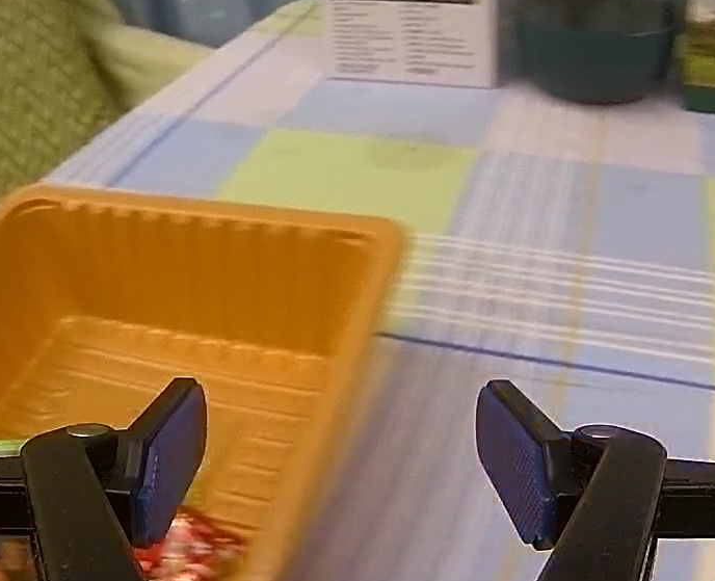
Prompt: How far does point (x=86, y=393) lie from the point of view of this shot in cm? A rough figure will do. Tell me briefly.
Response: About 36 centimetres.

Prompt: Camera distance of point (x=65, y=63) in cm? A rough figure will do. Tell me briefly.
Response: 114 centimetres or so.

Prompt: How much distance lies between point (x=155, y=19) and point (x=86, y=393), point to point in cm? A rough figure will do. Tell me briefly.
Response: approx 118 centimetres

Prompt: quick check: point (x=155, y=19) or point (x=433, y=565) closer to cam? Answer in a sentence.
Response: Point (x=433, y=565) sits closer.

Prompt: Along the viewing direction, how far away is point (x=468, y=338) in cm? A rough figure will do. Answer in a sentence.
Response: I'd estimate 37 centimetres.

Prompt: Depth estimate for point (x=690, y=404), please. (Unit: cm) A rough figure will do. Answer in a sentence.
Response: Point (x=690, y=404) sits about 32 centimetres away.

Prompt: What depth does the camera see point (x=399, y=213) at in cm? A rough figure will do. Tell me briefly.
Response: Around 45 centimetres.

